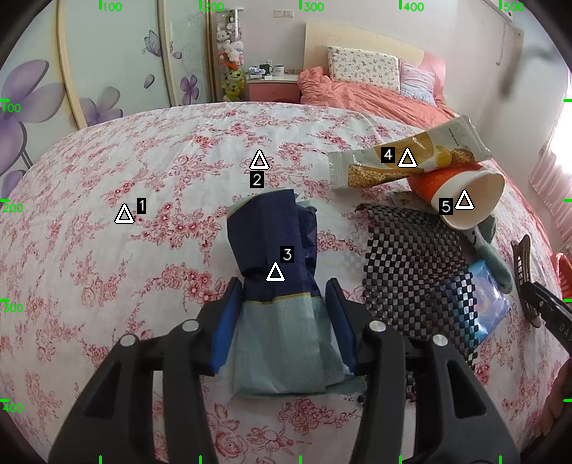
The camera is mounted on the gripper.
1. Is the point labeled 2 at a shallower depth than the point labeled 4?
No.
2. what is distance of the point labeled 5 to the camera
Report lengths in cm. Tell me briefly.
Approximately 12.3 centimeters.
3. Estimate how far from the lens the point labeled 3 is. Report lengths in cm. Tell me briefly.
Close to 10.2 centimeters.
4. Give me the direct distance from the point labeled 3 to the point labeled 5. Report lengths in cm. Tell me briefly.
That's roughly 14.8 centimeters.
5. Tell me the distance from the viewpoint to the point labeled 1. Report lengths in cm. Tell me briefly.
It's roughly 16.0 centimeters from the lens.
